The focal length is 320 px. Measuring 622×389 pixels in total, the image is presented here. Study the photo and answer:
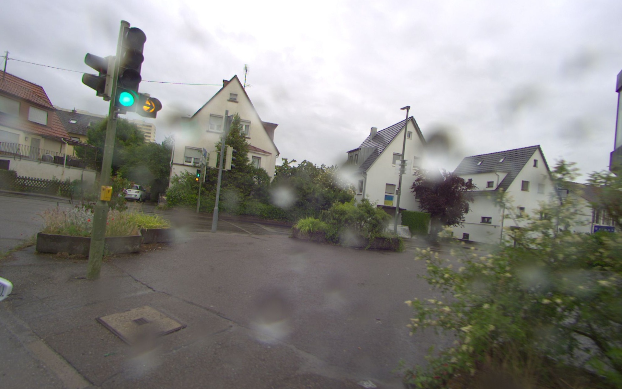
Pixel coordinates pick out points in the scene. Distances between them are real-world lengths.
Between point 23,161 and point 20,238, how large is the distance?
20.8m

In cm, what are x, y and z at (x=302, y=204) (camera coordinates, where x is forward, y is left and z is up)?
(2507, 80, -9)

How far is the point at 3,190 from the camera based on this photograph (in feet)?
65.3

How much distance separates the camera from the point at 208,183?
2388 cm

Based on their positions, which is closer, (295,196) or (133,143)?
(295,196)

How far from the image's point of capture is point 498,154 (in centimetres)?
4020

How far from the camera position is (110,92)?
463 centimetres

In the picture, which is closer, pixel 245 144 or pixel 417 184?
pixel 245 144

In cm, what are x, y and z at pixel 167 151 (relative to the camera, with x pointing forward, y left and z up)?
(2945, 1336, 462)

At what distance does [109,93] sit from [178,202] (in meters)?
19.1

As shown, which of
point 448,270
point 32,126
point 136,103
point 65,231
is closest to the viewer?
point 136,103

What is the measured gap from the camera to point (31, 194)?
65.8 feet

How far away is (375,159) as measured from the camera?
97.9 ft

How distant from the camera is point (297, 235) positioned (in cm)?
1263

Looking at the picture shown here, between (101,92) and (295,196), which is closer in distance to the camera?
(101,92)

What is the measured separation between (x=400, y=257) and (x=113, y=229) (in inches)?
306

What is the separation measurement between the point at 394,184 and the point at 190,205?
18.5 m

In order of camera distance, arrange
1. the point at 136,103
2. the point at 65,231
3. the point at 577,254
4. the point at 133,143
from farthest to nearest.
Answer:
the point at 133,143 → the point at 65,231 → the point at 136,103 → the point at 577,254

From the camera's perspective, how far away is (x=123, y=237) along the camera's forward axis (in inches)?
231

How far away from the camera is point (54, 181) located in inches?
831

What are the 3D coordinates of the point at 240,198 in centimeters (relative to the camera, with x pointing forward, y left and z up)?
(2354, 531, 30)

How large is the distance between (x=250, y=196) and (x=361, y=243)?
45.5 feet

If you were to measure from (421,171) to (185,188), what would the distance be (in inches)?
803
